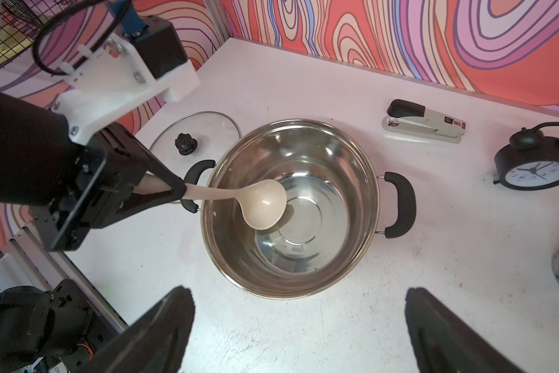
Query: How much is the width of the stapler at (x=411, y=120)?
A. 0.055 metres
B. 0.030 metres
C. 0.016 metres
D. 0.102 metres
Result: A
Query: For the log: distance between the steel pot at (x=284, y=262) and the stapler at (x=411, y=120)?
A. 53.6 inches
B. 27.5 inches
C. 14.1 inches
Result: C
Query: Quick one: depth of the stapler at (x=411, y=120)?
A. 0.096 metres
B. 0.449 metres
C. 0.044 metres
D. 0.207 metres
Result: B
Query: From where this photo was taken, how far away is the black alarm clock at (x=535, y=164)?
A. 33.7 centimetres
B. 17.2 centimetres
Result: A
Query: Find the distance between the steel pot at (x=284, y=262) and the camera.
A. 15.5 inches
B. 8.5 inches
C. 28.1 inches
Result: A
